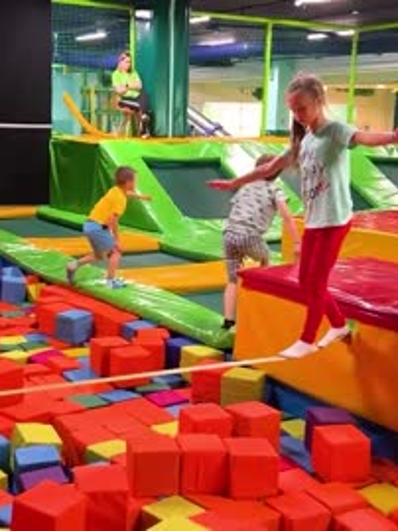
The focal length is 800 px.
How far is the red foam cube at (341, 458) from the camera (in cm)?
335.5
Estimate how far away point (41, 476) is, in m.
3.230
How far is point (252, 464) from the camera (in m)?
3.154
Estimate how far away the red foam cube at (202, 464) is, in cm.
317.0
